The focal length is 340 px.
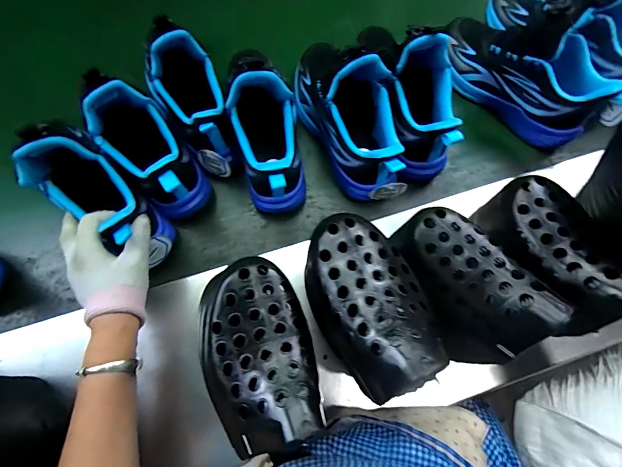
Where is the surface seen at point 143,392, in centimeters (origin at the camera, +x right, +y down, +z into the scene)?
(-19.1, 18.1, 38.4)

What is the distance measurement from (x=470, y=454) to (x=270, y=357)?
23.8 centimetres

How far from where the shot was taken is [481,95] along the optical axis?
1.682 ft

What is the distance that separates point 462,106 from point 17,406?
68.1 cm

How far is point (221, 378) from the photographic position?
26.2 centimetres

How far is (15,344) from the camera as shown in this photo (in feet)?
1.37

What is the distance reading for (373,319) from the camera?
0.24m

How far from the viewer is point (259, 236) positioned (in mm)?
462

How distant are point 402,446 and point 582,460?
0.29 m

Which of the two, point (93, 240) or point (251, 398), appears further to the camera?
point (93, 240)

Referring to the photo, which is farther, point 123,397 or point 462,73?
point 462,73

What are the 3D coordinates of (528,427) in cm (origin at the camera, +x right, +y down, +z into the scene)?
(29.6, 26.3, 46.0)

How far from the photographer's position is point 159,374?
402mm

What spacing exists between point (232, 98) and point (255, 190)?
0.372 ft

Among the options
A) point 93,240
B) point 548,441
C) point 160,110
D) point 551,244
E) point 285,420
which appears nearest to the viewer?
point 285,420

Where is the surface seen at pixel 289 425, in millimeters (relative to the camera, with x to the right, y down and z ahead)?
(-14, 129, 228)

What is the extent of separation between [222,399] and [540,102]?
0.53 m

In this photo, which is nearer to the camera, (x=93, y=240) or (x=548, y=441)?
(x=93, y=240)

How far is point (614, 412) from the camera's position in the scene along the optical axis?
1.428ft

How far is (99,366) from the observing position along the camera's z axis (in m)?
0.31

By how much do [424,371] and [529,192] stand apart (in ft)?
0.75

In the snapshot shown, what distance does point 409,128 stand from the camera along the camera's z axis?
0.41 m

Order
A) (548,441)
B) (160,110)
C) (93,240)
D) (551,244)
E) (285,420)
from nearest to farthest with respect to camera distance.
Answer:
(285,420) < (551,244) < (93,240) < (160,110) < (548,441)
